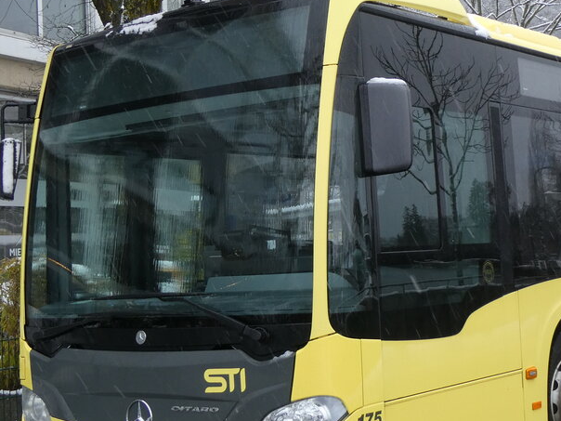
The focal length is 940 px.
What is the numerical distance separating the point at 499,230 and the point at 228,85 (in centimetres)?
206

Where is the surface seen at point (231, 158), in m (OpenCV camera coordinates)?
(-0.26, -0.28, 5.09)

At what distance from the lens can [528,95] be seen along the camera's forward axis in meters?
6.62

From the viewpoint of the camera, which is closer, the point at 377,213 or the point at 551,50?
the point at 377,213

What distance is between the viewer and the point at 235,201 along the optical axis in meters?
5.04

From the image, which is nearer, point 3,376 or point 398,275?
point 398,275

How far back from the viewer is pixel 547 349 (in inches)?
249

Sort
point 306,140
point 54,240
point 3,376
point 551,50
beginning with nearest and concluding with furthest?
point 306,140 → point 54,240 → point 551,50 → point 3,376

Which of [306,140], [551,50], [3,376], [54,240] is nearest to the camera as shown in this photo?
[306,140]

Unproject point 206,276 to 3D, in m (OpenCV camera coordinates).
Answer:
(-0.39, 0.35, 5.08)

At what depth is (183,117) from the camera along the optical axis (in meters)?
5.36

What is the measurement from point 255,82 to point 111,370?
1.81m

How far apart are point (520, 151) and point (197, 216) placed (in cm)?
251

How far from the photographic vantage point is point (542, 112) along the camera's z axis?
6.76m

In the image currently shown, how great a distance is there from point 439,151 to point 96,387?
244 centimetres

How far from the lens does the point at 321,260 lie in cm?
477

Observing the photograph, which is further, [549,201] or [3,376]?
[3,376]

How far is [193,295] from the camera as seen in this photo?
510 centimetres

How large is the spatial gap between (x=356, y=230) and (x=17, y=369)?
5.62m

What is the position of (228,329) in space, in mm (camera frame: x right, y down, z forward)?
(-265, 616, 4909)

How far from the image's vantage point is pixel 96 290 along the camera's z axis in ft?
18.3

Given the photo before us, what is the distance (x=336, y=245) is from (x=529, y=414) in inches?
86.1

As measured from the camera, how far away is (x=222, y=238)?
5.05 m
